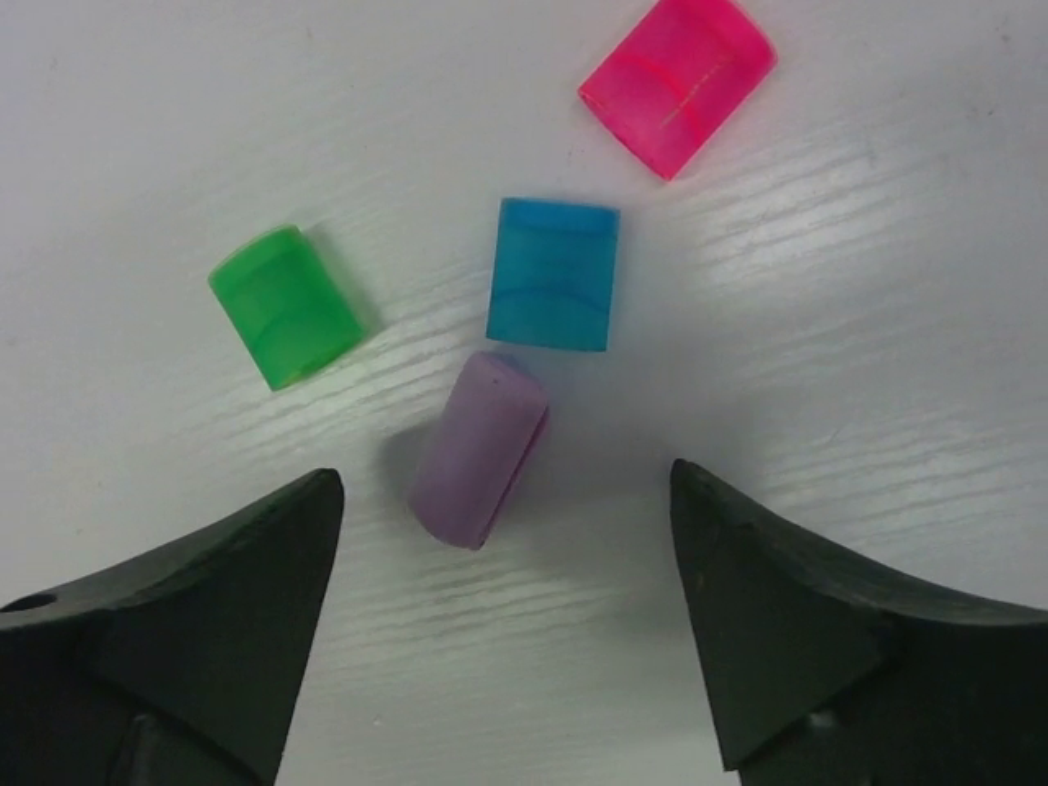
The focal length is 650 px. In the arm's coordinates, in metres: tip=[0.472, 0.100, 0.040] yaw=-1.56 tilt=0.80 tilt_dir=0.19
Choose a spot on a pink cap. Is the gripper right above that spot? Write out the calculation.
Pink cap: at (664, 90)
Where the gripper would land: (504, 481)
Error right in the image ≈ 0.035 m
Error up in the image ≈ 0.081 m
Image right, in the arm's axes = (cos(yaw), sin(yaw)) = (cos(-1.56), sin(-1.56)) = (0.011, -1.000)
Image up, in the arm's axes = (-sin(yaw), cos(yaw)) = (1.000, 0.011)
Move = error right × image right + error up × image up = 0.035 × (0.011, -1.000) + 0.081 × (1.000, 0.011) = (0.081, -0.034) m
Target = tip + move = (0.472, 0.100) + (0.081, -0.034) = (0.553, 0.066) m
Distance to move = √(0.081² + (-0.034)²) = 0.088 m
Lined up (within 0.02 m)? 0.088 ≥ 0.02, so no
